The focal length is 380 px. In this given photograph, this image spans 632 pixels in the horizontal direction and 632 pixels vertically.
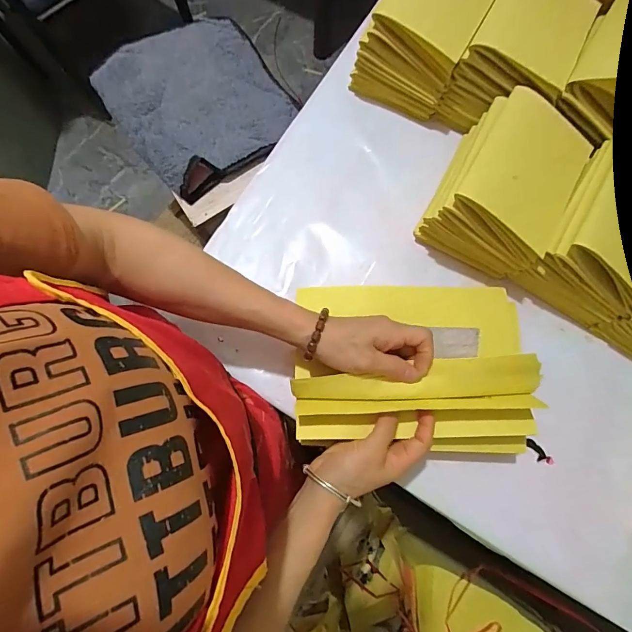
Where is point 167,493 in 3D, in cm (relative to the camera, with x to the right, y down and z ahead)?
(-6.7, 8.0, 17.3)

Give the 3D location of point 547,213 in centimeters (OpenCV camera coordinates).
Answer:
(23.6, -10.5, 39.1)

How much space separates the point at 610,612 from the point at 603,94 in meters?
0.55

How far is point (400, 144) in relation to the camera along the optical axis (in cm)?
52.8

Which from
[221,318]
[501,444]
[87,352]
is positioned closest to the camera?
[87,352]

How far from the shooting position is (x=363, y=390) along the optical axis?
0.37 meters

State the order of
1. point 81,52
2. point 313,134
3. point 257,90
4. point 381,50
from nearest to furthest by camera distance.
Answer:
point 381,50, point 313,134, point 257,90, point 81,52

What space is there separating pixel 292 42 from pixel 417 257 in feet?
5.59

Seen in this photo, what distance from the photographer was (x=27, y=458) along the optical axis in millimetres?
141

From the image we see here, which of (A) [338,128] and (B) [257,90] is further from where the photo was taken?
(B) [257,90]

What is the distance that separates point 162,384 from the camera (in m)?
0.19

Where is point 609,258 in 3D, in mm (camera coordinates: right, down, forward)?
(282, -56, 368)

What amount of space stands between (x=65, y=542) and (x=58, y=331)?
0.08 metres

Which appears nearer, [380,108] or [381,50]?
[381,50]

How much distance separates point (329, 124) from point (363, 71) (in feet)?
0.25

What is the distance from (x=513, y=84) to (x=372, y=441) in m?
0.42

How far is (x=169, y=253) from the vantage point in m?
0.33

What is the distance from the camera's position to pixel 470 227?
0.41 m

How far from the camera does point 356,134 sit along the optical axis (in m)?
0.53

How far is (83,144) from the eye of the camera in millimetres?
1522

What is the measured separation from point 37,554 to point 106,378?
67mm

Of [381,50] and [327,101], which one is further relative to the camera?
[327,101]

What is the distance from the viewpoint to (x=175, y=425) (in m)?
0.19
